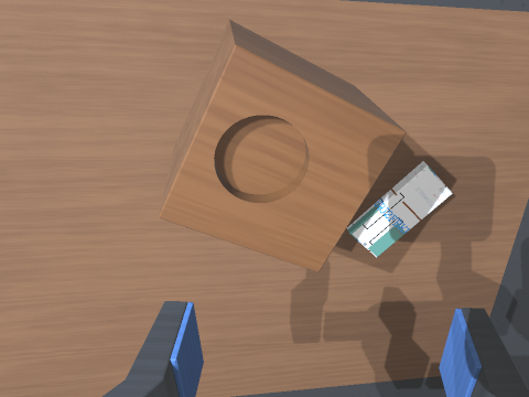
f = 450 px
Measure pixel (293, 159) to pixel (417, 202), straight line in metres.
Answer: 0.099
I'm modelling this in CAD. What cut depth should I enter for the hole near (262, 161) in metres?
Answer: 0.006
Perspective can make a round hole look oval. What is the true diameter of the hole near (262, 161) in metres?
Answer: 0.030
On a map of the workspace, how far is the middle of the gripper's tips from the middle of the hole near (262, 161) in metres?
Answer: 0.025
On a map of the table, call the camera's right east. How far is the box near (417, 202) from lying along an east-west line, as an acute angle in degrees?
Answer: 45
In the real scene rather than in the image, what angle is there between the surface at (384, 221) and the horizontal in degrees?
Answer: 0
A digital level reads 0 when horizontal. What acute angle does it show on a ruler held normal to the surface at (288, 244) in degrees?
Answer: 90
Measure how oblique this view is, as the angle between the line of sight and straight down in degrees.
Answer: 28
